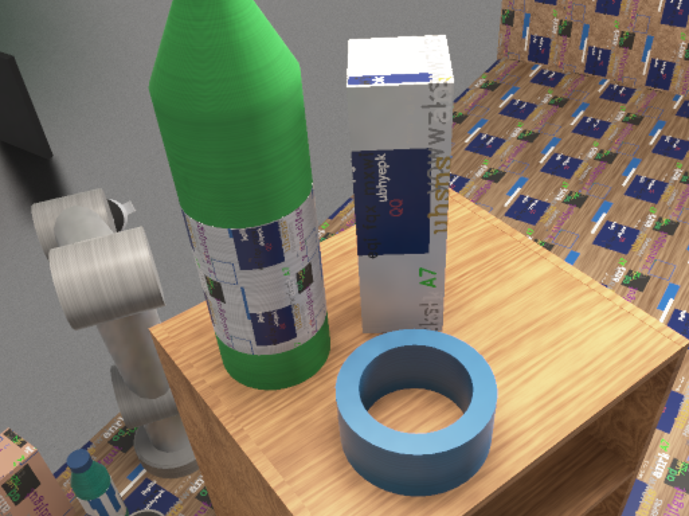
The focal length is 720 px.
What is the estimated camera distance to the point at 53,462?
1840mm

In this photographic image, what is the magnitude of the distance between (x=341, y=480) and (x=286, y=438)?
0.05 m

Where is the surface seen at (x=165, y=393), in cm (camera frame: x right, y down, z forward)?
(-24.9, 18.8, 98.8)

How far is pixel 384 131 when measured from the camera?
459 millimetres

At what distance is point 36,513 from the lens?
3.209 feet

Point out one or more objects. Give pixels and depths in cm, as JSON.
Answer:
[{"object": "box", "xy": [14, 493], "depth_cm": 93.2}, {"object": "bottle", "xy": [241, 167], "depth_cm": 41.3}]

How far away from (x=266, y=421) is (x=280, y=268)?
124 mm

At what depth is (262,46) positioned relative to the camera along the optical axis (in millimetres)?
395

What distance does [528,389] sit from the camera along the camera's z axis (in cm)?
52.5

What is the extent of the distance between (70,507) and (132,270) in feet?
1.50

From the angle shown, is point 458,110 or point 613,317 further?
point 458,110

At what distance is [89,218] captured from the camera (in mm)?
996

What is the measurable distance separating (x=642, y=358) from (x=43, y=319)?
2.09m

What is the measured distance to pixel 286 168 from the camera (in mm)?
429

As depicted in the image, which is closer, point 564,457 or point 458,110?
point 564,457

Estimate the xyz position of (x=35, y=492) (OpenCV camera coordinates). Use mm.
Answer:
(-423, 320, 963)

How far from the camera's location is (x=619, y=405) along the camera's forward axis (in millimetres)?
634
